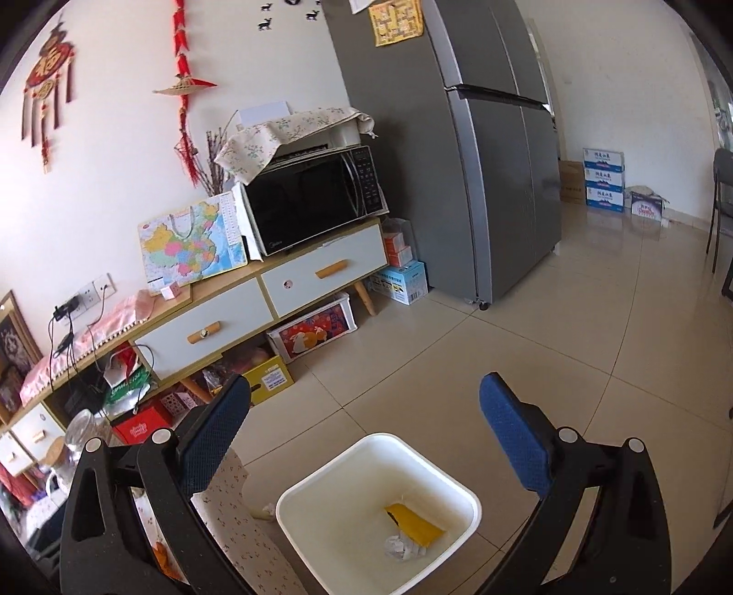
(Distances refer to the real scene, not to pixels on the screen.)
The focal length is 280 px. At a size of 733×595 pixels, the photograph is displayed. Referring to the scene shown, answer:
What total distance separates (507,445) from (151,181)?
1.19 meters

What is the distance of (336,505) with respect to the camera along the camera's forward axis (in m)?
0.38

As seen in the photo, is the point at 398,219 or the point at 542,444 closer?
the point at 542,444

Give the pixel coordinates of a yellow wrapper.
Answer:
(415, 529)

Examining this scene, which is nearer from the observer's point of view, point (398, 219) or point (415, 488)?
point (415, 488)

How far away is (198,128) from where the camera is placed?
793 mm

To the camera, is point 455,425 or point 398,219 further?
point 398,219

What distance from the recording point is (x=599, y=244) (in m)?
1.25

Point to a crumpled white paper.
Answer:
(402, 547)

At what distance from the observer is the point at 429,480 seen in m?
0.34

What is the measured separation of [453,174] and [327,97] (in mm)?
704

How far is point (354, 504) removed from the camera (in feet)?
1.31

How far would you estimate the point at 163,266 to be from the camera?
33.03 inches

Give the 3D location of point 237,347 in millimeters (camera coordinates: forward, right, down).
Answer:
(1018, -509, 189)

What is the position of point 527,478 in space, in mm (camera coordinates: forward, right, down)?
(61, 48, 53)

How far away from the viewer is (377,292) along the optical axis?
135.7cm

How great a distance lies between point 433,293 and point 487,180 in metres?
0.58

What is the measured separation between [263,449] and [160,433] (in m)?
0.79

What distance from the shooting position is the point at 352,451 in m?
0.39
